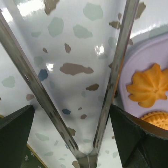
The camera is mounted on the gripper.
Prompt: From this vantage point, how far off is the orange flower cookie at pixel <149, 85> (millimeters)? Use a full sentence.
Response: Relative to the camera, the orange flower cookie at pixel <149, 85> sits at a depth of 125 mm.

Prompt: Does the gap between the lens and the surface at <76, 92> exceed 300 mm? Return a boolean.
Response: False

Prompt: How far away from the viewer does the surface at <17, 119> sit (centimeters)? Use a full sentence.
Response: In this image, the depth of the surface at <17, 119> is roughly 10.5 cm.

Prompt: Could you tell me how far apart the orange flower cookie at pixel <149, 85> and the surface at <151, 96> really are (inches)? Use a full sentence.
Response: The vector from the orange flower cookie at pixel <149, 85> to the surface at <151, 96> has a length of 0.5 in.

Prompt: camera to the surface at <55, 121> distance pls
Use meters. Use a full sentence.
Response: Along the camera's viewing axis, the surface at <55, 121> is 0.157 m out.

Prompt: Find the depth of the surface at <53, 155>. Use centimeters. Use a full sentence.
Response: The surface at <53, 155> is at a depth of 18.7 cm.

